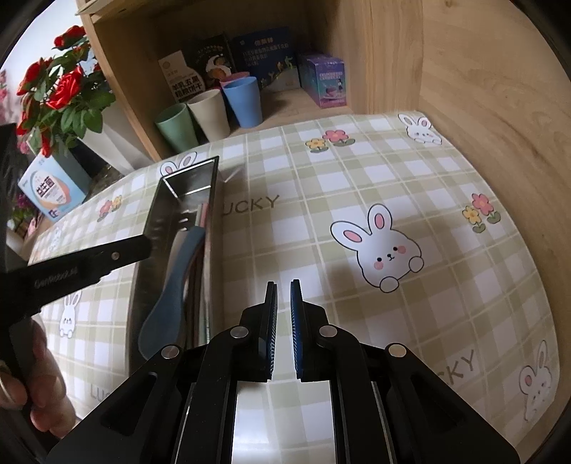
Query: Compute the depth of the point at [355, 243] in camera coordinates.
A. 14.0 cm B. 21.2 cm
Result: B
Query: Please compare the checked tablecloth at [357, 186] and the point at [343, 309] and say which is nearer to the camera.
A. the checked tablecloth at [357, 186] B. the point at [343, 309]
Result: B
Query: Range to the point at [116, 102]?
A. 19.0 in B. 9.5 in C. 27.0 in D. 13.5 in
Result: B
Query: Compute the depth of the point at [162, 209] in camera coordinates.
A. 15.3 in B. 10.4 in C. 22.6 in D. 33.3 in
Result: B
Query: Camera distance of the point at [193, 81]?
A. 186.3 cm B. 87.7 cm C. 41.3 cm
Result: C
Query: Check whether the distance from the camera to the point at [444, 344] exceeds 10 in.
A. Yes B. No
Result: B
